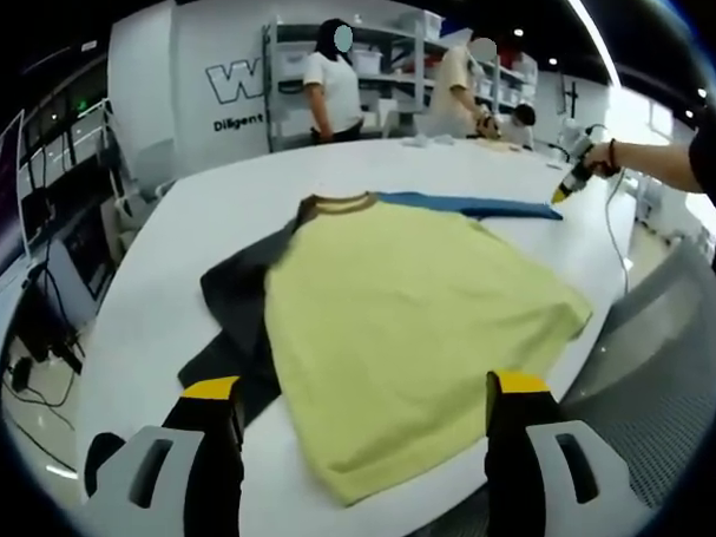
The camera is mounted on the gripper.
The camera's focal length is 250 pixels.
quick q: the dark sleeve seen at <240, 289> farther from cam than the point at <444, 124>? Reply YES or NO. NO
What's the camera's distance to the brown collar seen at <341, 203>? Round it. I'd say 0.45 m.
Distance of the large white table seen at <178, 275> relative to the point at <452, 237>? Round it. That's roughly 0.41 m.
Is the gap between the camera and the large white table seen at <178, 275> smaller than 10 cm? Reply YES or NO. NO
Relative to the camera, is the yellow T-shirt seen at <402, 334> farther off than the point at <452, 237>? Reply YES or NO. NO
